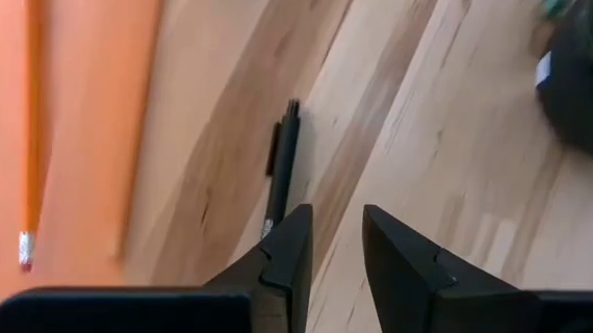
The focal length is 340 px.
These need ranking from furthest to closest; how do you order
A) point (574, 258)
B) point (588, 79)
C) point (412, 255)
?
point (574, 258), point (588, 79), point (412, 255)

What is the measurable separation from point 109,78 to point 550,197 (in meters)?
0.25

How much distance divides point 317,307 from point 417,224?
0.07 m

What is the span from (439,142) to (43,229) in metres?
0.22

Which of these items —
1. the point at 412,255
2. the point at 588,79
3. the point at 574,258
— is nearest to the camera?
the point at 412,255

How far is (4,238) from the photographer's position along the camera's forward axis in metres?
0.18

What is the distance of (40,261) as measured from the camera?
181 millimetres

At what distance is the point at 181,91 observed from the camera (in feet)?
0.62

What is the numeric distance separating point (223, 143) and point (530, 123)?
6.82 inches

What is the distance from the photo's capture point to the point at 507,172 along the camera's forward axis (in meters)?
0.18

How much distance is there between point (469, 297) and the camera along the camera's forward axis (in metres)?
0.05

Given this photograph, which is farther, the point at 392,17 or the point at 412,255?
the point at 392,17

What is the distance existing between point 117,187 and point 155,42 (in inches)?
3.30

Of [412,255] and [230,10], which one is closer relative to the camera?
[412,255]

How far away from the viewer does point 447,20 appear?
190mm

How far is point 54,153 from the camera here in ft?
0.61

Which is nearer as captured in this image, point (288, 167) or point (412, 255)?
point (412, 255)

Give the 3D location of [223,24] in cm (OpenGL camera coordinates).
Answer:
(-4.2, 8.1, -19.3)

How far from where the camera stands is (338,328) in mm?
177

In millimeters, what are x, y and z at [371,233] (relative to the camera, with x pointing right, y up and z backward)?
(20, -18, -90)

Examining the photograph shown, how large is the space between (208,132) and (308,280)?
12.0 centimetres

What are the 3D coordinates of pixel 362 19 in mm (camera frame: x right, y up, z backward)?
(38, 85, -192)

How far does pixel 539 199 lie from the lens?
0.18m
